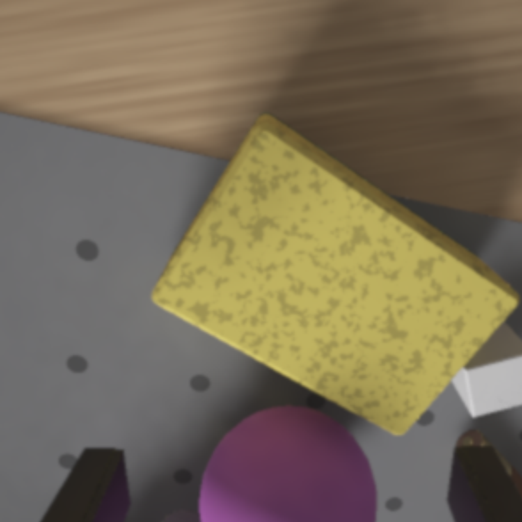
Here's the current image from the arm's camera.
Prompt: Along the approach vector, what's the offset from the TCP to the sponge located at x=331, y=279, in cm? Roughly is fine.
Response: 4cm or so.

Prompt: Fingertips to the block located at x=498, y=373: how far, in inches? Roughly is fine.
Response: 4in, roughly.

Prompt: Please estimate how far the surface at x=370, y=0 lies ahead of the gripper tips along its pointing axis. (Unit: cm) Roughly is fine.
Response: 8cm.

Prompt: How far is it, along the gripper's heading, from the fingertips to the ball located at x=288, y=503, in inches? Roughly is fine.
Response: 1in ahead.

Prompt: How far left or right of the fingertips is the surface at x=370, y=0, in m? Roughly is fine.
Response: Looks like 0.03m to the right.

